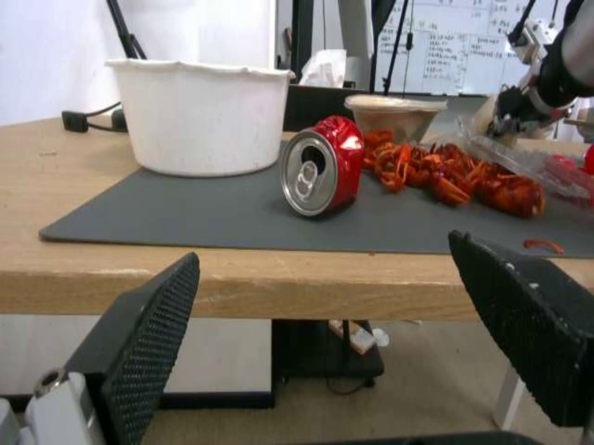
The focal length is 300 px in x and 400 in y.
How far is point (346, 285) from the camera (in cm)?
18.4
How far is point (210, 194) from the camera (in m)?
0.30
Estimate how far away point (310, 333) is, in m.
1.30
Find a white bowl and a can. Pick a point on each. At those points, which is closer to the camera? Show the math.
White bowl: at (201, 119), depth ≈ 31.2 cm
Can: at (320, 162), depth ≈ 24.7 cm
Comparison: 24.7 < 31.2
Answer: can
